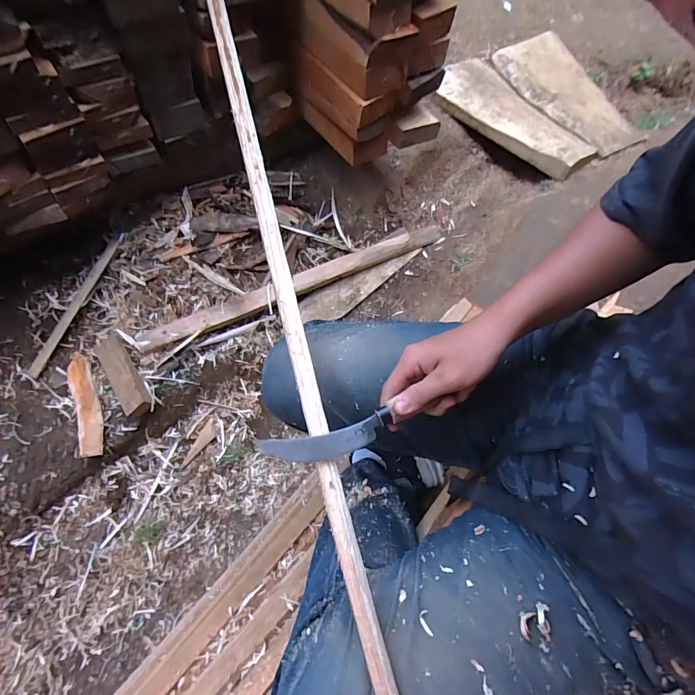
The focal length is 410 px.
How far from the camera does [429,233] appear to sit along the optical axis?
1.383 meters

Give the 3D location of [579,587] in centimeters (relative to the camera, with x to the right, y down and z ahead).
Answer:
(21.5, 22.3, 37.1)

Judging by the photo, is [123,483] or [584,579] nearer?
[584,579]

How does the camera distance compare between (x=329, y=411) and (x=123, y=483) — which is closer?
(x=329, y=411)

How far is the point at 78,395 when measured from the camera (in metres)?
0.962

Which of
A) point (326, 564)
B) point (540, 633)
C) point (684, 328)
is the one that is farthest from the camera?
point (326, 564)

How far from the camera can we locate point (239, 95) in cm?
53.9

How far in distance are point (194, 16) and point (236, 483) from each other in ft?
3.290

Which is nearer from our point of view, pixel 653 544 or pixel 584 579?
pixel 653 544

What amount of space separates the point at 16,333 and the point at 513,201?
153.3 centimetres

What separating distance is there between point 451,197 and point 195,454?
3.881ft

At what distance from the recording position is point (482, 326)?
0.377m

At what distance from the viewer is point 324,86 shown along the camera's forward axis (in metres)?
1.048

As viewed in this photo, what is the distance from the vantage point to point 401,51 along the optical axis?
36.24 inches

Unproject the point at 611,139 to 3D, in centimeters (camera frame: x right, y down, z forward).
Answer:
(94.2, -74.0, 148.6)

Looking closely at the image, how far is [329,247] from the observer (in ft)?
4.314

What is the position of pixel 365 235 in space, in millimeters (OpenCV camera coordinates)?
(58, -362, 1350)

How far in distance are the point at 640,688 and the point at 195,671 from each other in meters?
0.584

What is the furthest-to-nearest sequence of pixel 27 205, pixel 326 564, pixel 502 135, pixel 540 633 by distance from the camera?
1. pixel 502 135
2. pixel 27 205
3. pixel 326 564
4. pixel 540 633

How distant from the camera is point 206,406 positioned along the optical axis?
1.060m

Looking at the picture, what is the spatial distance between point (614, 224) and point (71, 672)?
3.666 feet

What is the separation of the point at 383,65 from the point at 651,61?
161.4 cm

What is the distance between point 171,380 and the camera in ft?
3.345
